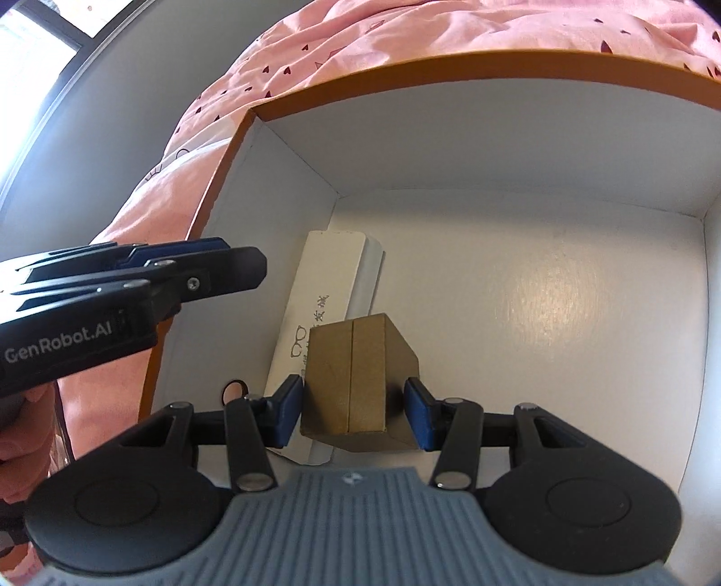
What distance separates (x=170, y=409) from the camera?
84 mm

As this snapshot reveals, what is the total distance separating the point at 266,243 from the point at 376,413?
5.69 inches

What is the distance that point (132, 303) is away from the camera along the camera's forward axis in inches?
3.13

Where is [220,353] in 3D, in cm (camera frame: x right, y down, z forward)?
(-8.5, 3.2, 20.2)

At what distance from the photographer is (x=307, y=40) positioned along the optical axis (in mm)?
393

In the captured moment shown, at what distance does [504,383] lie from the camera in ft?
0.600

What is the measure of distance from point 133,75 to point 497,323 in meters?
1.430

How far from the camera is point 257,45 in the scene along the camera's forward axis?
0.454m

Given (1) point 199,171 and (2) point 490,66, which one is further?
(1) point 199,171

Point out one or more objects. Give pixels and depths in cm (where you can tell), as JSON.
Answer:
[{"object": "long white glasses case", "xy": [325, 288]}, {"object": "small gold box", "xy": [355, 374], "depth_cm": 14.3}, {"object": "small dark ring", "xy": [235, 390]}, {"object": "box floor", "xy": [563, 315], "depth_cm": 17.5}]

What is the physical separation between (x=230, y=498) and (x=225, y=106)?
48.4 cm

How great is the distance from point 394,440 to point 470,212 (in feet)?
0.529

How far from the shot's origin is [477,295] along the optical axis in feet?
0.676

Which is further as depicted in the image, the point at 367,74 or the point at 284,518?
the point at 367,74

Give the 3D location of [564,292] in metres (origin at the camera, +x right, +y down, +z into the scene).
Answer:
(0.127, -0.007, 0.177)

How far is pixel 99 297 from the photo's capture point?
0.071 metres

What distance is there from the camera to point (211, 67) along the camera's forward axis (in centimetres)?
107.6

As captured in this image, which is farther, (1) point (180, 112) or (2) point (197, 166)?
(1) point (180, 112)
